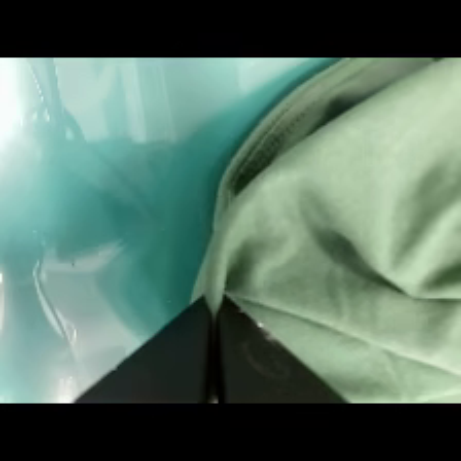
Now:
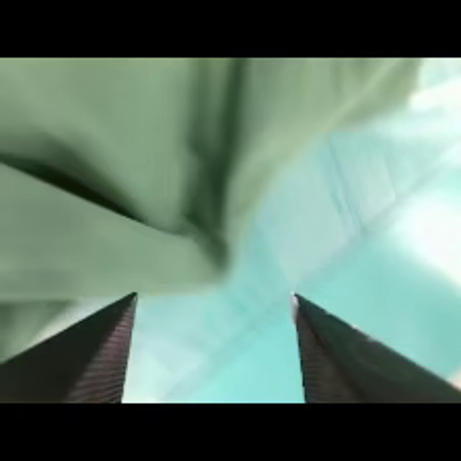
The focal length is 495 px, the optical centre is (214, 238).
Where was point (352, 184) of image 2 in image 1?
out of view
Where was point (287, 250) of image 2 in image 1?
out of view
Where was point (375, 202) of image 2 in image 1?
out of view
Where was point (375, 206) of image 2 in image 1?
out of view
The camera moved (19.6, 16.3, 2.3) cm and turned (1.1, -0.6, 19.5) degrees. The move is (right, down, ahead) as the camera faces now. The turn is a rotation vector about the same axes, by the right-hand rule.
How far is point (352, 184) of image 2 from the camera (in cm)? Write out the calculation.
Match in image 1: out of view, so can't triangulate
Estimated depth ≈ 36.9 cm
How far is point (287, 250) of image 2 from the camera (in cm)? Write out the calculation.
Match in image 1: out of view, so can't triangulate
Estimated depth ≈ 35.5 cm
